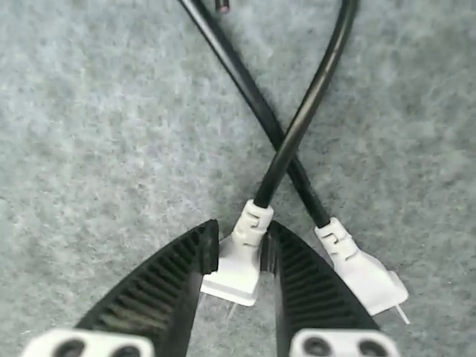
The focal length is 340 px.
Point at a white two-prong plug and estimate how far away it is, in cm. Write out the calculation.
Position in the image: (239, 260)
Edge pixels: (226, 299), (259, 207)
Apparent size = √((259 − 226)² + (299 − 207)²) = 98 px
Physical size ≈ 3.8 cm
Depth = focal length × physical size / apparent size = 340 × 3.8 / 98 = 13.2 cm
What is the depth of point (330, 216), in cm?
12.9
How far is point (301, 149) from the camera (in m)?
0.120
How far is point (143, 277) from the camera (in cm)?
9.7
